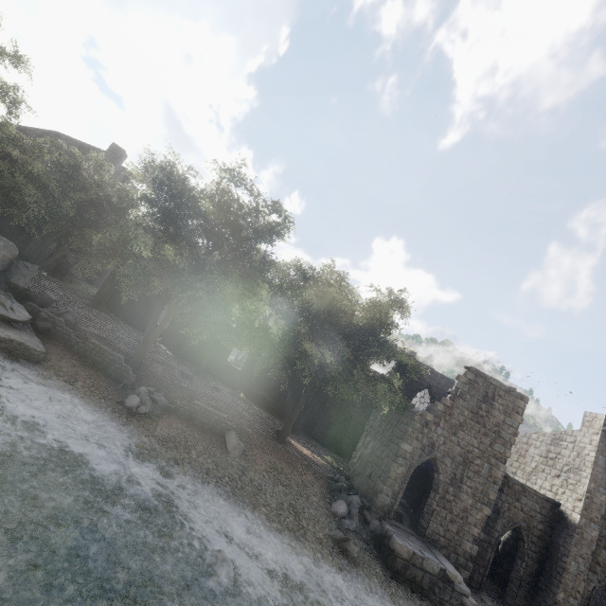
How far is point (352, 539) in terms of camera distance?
14.0m

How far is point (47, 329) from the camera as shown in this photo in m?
14.0

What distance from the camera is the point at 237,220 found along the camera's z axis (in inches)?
559

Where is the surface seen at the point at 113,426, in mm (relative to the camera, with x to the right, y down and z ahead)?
(-7230, 4706, 11539)

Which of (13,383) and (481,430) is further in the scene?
(481,430)

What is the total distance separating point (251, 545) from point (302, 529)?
3.12 m

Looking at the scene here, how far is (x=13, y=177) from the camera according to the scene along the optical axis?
1488cm

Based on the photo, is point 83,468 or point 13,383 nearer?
point 83,468

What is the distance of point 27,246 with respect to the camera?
27.4 metres

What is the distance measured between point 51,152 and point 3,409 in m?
29.5

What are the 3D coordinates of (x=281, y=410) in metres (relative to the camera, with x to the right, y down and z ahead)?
(-2.08, 10.49, 29.56)

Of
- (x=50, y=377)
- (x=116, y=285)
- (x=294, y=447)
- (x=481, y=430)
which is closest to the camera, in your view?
(x=50, y=377)

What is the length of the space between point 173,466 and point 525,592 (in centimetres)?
2108

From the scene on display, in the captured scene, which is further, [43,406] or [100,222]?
[100,222]

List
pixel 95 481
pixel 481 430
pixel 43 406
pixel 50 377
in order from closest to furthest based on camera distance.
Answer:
pixel 95 481
pixel 43 406
pixel 50 377
pixel 481 430

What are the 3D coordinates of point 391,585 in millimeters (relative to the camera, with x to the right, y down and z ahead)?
(3703, 11820, 12672)

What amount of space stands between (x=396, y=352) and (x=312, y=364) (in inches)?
203

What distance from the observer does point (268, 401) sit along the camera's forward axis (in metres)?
29.3

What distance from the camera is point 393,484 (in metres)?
16.4

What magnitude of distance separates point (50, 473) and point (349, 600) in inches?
415

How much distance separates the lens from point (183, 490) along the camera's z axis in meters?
10.6

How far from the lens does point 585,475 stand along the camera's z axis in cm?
1780

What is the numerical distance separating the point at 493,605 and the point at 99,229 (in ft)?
100.0
